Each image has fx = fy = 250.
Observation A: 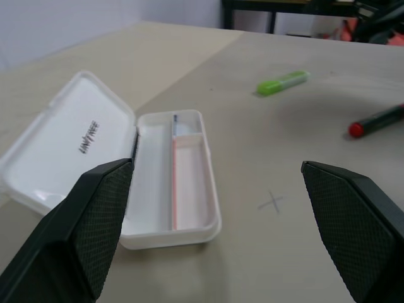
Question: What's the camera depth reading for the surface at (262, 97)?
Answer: Around 0.397 m.

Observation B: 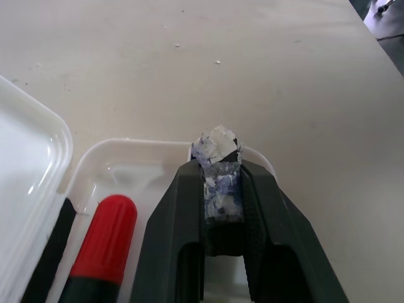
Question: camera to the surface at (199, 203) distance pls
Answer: Somewhere near 0.065 m.

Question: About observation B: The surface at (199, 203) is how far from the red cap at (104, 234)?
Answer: About 0.056 m.

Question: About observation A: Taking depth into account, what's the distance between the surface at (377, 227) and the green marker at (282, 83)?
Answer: Around 0.386 m, point to point.

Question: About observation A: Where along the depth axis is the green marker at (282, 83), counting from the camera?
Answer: 0.412 m from the camera.

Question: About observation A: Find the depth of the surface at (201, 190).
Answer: 0.230 m from the camera.

